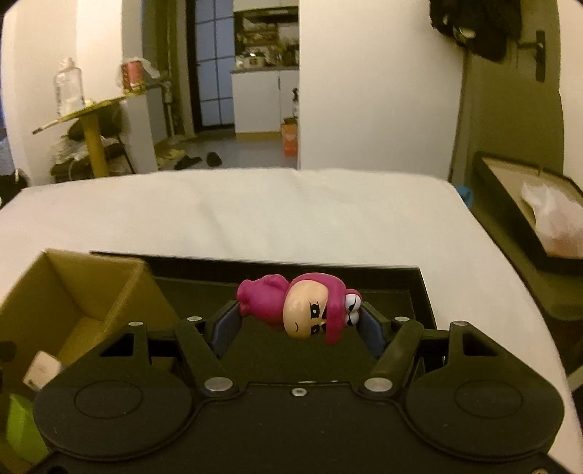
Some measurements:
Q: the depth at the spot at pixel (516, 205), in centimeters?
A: The camera is 35.6 centimeters from the spot at pixel (516, 205).
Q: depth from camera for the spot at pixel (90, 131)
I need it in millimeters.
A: Roughly 757 millimeters.
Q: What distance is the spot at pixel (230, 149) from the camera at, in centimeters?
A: The depth is 221.6 centimeters.
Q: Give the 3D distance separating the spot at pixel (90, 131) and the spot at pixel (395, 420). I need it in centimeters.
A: They're about 119.3 centimeters apart.
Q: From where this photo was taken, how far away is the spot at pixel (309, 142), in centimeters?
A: Maybe 137.8 centimeters.
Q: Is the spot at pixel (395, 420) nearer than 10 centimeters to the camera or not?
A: Yes.
